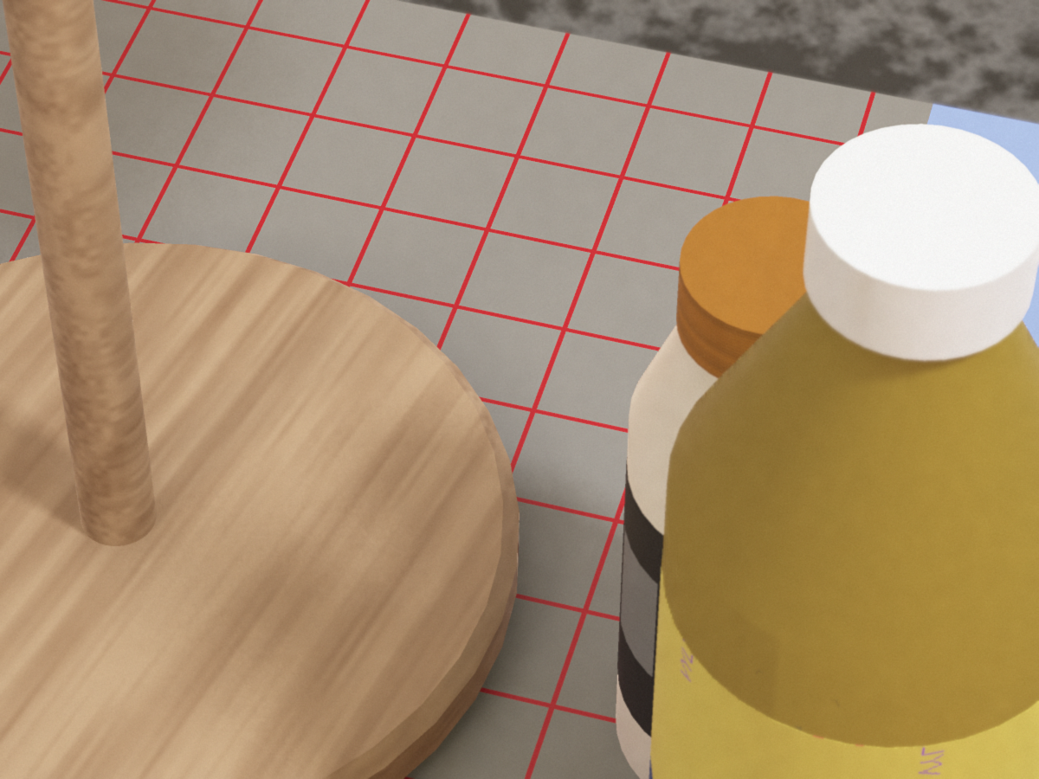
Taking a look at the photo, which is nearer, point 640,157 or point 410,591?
point 410,591

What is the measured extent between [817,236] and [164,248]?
260mm

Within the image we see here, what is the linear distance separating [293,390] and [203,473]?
26mm

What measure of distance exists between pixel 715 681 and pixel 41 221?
0.15m

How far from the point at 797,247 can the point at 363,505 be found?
13.2 cm

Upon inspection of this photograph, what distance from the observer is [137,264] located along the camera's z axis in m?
0.65

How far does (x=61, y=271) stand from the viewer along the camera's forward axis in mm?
544

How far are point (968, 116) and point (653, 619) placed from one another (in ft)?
0.64

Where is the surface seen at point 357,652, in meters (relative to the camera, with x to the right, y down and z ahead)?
(-0.029, 0.047, 0.581)

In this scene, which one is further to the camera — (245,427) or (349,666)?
(245,427)

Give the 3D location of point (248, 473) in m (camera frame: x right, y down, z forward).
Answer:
(-0.051, 0.016, 0.609)

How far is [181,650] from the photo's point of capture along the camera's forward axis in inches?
22.87

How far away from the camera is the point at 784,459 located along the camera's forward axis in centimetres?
43.2

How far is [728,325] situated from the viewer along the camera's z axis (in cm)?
49.2

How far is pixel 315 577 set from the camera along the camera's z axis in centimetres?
59.2

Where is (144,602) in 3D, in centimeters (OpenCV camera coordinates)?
(-6.8, 3.9, 58.8)

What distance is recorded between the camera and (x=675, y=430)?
513 mm

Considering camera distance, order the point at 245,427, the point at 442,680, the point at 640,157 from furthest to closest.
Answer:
the point at 640,157 > the point at 245,427 > the point at 442,680

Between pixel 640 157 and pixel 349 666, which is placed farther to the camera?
pixel 640 157

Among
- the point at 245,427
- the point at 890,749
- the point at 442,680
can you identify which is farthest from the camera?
the point at 245,427

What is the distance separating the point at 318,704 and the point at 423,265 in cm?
12.4

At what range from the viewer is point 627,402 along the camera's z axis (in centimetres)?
64.0

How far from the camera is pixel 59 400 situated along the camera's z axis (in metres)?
0.62
